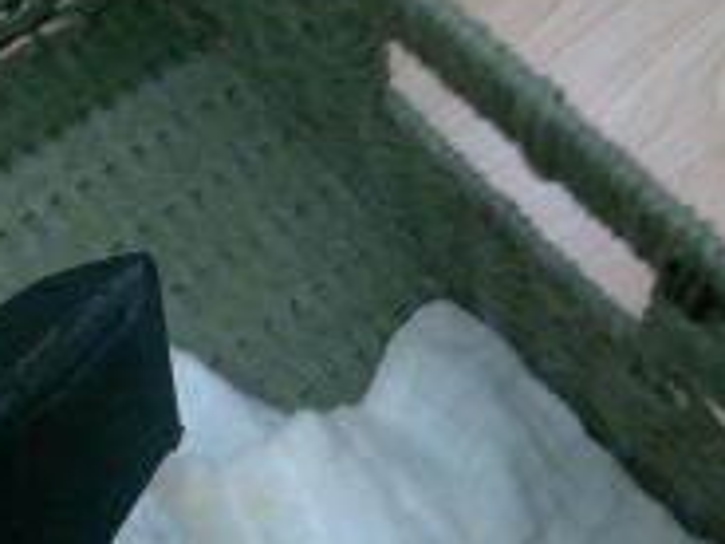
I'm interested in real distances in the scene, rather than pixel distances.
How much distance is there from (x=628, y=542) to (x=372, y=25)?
12.9cm

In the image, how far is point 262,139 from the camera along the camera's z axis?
0.285 metres

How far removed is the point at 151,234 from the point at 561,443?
0.461ft

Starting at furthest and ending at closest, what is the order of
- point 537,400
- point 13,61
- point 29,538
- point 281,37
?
1. point 13,61
2. point 281,37
3. point 537,400
4. point 29,538

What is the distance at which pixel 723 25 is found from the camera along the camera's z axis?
29.2 cm

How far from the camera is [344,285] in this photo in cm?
25.7

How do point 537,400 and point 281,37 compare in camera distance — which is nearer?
point 537,400

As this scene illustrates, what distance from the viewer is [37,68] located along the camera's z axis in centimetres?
31.1

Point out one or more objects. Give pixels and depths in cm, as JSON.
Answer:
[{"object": "basket", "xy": [533, 124], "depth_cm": 13.9}]

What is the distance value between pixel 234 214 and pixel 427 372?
88 millimetres

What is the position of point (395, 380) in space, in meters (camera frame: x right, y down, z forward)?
(0.009, 0.028, 0.223)

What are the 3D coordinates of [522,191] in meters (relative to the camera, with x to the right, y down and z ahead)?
(0.051, -0.026, 0.270)

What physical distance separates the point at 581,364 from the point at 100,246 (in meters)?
0.155

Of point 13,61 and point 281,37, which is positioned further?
point 13,61

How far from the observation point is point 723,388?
0.142 meters

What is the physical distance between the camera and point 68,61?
31.1 cm

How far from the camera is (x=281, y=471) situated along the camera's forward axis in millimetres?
194

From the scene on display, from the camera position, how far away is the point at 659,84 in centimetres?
28.3
